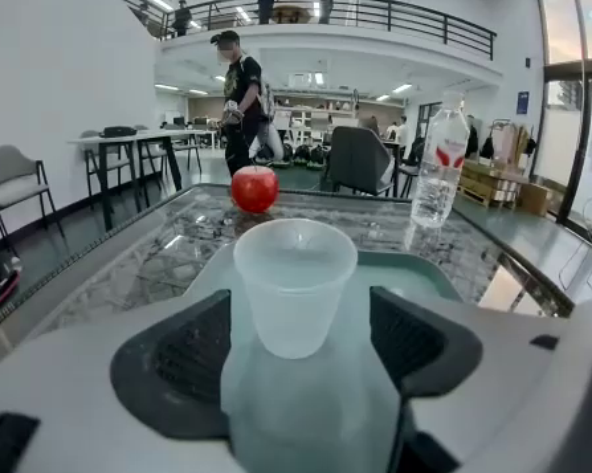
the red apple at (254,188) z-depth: 0.29 m
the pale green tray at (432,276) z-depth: 0.20 m
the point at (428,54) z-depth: 2.35 m
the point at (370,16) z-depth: 2.31 m
